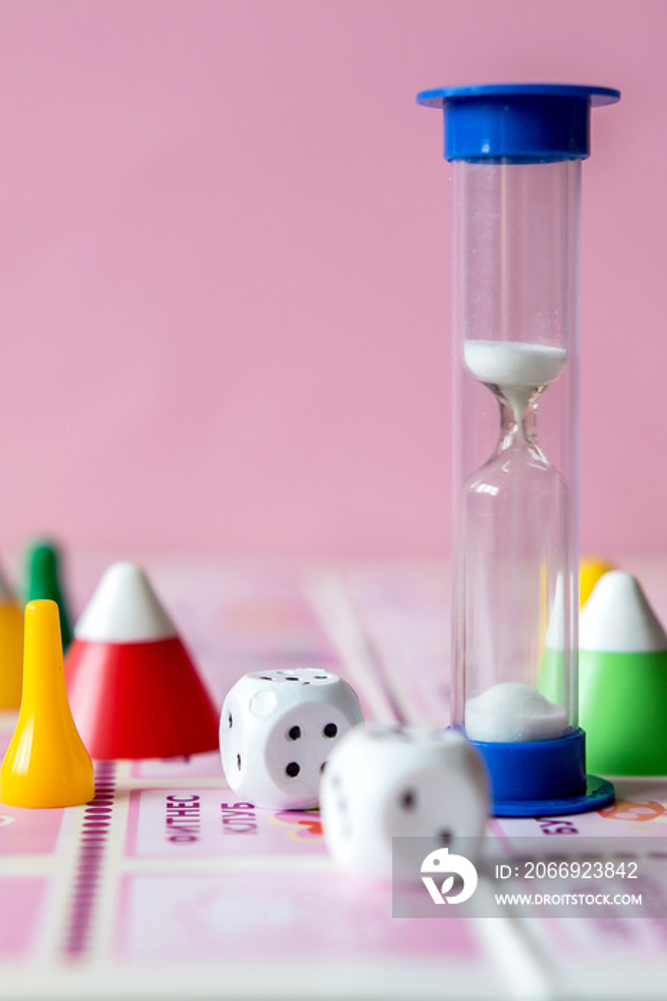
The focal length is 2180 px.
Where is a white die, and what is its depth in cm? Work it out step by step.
Pixel: (401, 794)
Opposite edges: (322, 817), (484, 770)
Size in the image = √((484 − 322)² + (817 − 770)²) = 169 px
Actual size ≈ 1.7 cm
Distance = focal length × actual size ÷ size in the image = 2180 × 1.7 ÷ 169 = 21.9 cm
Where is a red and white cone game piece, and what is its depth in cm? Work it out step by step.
Pixel: (135, 677)
Opposite edges: (103, 575), (163, 757)
Size in the image = √((163 − 103)² + (757 − 575)²) = 192 px
Actual size ≈ 2.5 cm
Distance = focal length × actual size ÷ size in the image = 2180 × 2.5 ÷ 192 = 28.4 cm
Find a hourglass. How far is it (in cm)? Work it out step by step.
Pixel: (515, 434)
Opposite edges: (510, 85), (527, 811)
Size in the image = √((527 − 510)² + (811 − 85)²) = 726 px
Actual size ≈ 8.5 cm
Distance = focal length × actual size ÷ size in the image = 2180 × 8.5 ÷ 726 = 25.5 cm
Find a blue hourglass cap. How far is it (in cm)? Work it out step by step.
Pixel: (517, 120)
Opposite edges: (418, 103), (619, 99)
Size in the image = √((619 − 418)² + (103 − 99)²) = 201 px
Actual size ≈ 2.3 cm
Distance = focal length × actual size ÷ size in the image = 2180 × 2.3 ÷ 201 = 24.9 cm
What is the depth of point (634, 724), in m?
0.270
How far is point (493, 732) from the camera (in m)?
0.254
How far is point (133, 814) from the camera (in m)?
0.251
